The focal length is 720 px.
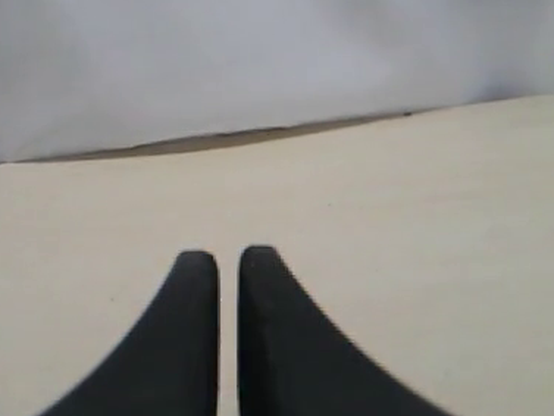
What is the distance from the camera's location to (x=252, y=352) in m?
0.10

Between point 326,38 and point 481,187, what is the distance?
0.19 m

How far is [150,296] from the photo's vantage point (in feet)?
1.65

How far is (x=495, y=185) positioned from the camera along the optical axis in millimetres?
588

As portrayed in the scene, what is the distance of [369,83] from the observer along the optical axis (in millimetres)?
690

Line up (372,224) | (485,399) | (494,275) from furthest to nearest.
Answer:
(372,224), (494,275), (485,399)

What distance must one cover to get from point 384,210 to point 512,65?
0.23m

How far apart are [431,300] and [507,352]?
58 millimetres

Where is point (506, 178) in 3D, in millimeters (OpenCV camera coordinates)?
(179, -25, 595)

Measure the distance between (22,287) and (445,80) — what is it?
1.403 feet

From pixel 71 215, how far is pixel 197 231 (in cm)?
12.5

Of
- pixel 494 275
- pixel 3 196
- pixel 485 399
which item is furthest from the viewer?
pixel 3 196

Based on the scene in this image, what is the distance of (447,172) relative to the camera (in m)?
0.61

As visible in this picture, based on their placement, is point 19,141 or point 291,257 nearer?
point 291,257

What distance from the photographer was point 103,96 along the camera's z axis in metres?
0.67

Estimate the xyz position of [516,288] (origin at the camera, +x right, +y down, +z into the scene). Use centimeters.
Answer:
(14.5, 4.8, 47.3)

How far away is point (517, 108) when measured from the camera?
713 mm

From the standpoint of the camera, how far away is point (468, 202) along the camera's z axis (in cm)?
57.0

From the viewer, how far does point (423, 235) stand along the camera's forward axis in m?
0.54

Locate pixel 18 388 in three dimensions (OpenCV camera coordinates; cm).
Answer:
(-15.4, 10.7, 43.3)

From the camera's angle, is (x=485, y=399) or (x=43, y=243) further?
(x=43, y=243)

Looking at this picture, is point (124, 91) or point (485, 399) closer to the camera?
point (485, 399)

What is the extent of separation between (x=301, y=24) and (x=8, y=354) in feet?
1.24
